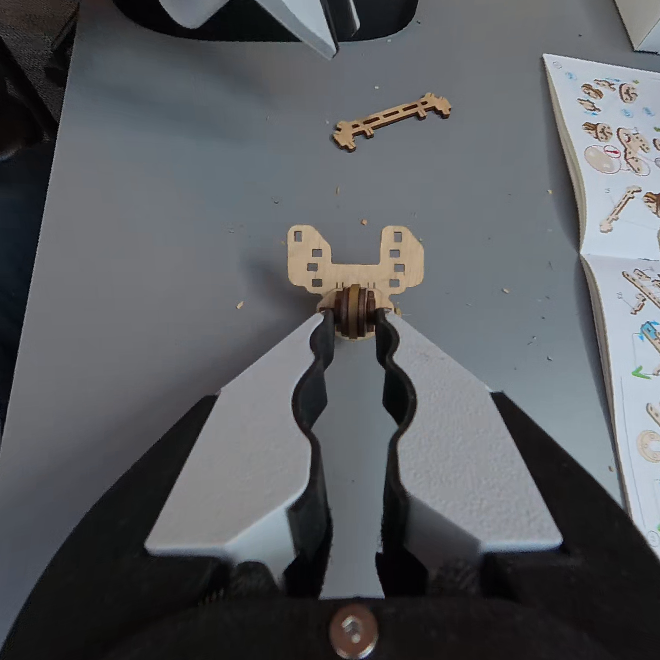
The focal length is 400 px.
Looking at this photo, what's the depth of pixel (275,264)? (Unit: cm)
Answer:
Its depth is about 20 cm.
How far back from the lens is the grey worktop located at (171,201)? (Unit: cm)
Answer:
It's roughly 21 cm from the lens.
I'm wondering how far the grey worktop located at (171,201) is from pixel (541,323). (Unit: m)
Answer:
Straight line: 0.19 m.
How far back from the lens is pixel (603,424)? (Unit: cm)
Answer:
I'd estimate 18 cm.
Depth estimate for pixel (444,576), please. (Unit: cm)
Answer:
Approximately 6 cm.
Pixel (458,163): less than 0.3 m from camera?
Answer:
yes
